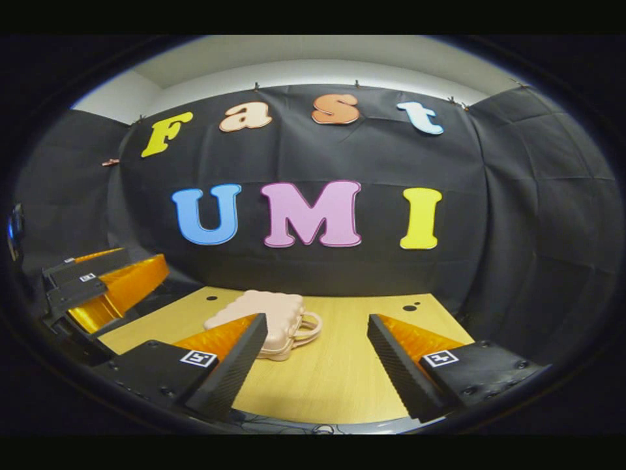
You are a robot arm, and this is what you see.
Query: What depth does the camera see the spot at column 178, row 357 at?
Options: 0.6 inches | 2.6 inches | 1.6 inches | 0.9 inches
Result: 2.6 inches
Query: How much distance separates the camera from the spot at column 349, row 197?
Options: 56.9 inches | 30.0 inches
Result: 30.0 inches
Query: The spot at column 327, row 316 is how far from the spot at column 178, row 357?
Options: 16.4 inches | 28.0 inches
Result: 28.0 inches
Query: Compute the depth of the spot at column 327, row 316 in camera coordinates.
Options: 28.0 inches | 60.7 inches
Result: 28.0 inches
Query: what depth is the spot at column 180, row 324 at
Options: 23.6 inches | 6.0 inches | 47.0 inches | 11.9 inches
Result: 23.6 inches
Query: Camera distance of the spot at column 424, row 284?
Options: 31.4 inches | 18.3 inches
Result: 31.4 inches
